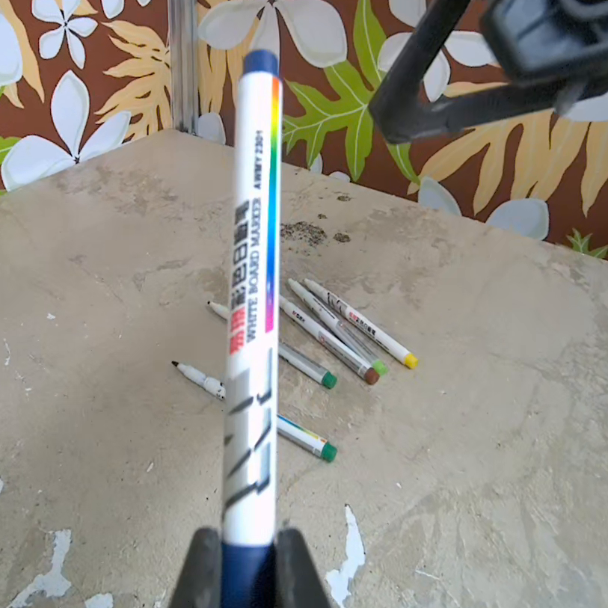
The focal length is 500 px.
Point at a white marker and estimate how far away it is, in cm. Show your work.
Position in the image: (336, 302)
Opposite edges: (307, 279), (416, 365)
Apparent size = sqrt((416 - 307)**2 + (365 - 279)**2) = 139 px
True size ~ 12.4 cm
Depth = focal length * true size / apparent size = 500 * 12.4 / 139 = 44.6 cm
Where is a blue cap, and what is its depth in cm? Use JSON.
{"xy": [261, 62], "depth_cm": 11.7}
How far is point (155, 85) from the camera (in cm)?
81.0
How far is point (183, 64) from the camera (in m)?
0.817
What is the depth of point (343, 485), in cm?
30.9
